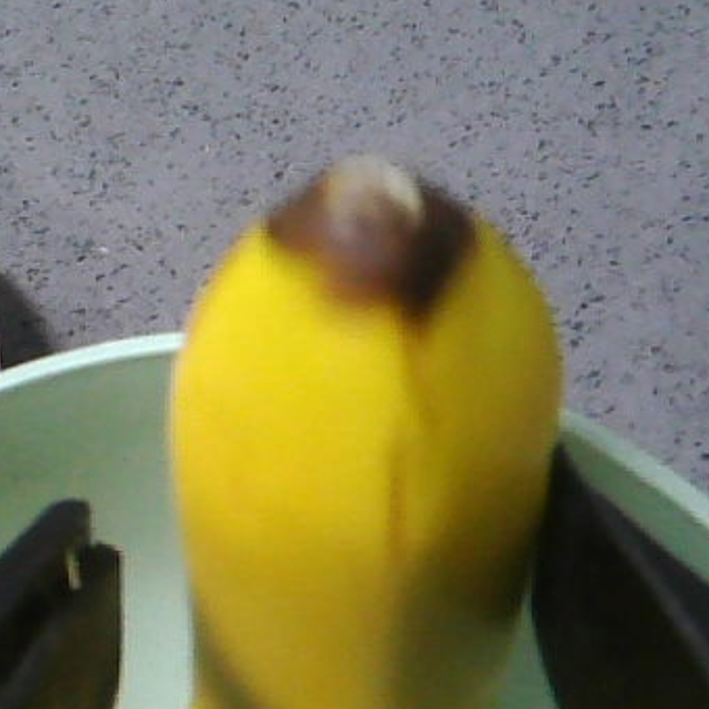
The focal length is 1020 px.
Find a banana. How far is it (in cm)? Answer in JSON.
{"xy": [370, 372], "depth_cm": 8.7}
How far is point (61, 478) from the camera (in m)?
0.179
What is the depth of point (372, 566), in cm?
9.0
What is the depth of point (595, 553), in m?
0.096
